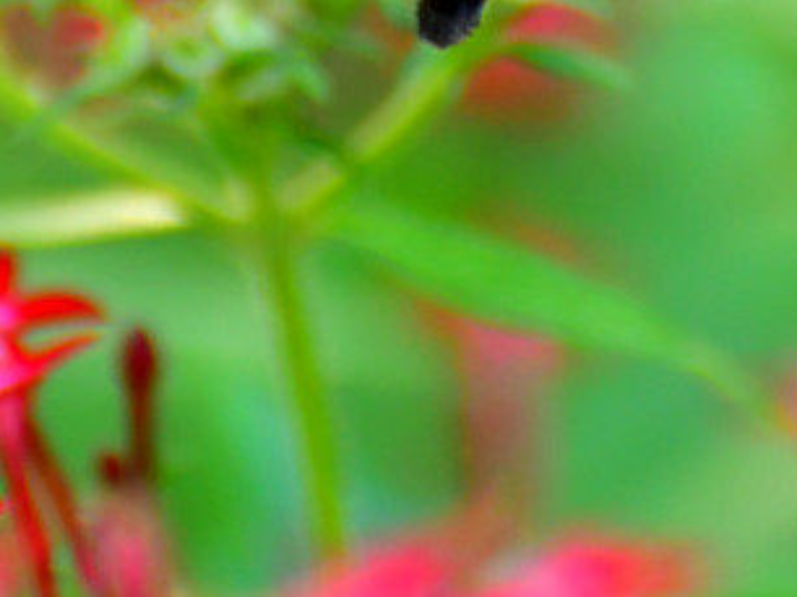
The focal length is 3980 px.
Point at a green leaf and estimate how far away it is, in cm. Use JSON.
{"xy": [524, 293], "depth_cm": 35.4}
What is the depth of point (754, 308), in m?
0.520
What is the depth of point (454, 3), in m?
0.333
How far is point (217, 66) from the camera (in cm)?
34.1
